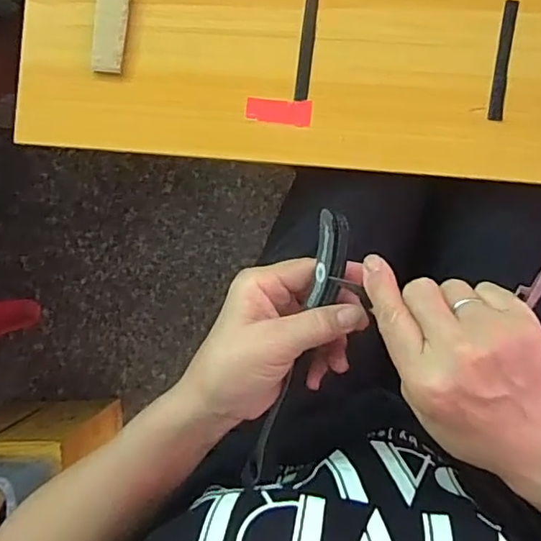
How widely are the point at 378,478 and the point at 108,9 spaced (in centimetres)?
38.1

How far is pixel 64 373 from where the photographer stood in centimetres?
107.6

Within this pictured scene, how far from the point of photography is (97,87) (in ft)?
1.364

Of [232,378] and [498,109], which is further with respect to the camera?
[498,109]

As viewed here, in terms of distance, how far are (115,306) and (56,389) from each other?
0.640 ft

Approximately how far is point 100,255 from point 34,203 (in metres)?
0.164

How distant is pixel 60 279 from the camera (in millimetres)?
1053

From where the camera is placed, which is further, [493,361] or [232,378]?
[232,378]

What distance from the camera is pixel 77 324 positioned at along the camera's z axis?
3.476 feet

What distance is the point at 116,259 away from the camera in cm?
102.9

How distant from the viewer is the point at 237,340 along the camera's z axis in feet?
1.104

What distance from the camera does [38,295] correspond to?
1.057 m

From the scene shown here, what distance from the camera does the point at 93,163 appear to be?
103.0cm

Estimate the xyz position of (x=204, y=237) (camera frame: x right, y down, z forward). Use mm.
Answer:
(-118, -63, 998)

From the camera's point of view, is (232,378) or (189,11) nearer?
(232,378)

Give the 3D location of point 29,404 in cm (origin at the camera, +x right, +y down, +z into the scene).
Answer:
(-45.1, 24.8, 109.1)

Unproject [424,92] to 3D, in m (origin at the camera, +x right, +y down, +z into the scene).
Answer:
(0.120, -0.138, 0.410)

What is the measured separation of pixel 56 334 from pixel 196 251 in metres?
0.315

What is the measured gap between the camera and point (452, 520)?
1.044ft

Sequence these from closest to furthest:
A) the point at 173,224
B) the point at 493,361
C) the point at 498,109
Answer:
the point at 493,361
the point at 498,109
the point at 173,224

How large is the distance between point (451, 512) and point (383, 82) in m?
0.297

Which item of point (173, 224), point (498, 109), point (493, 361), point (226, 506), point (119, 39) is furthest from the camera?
point (173, 224)

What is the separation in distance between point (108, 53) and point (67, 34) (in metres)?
0.035
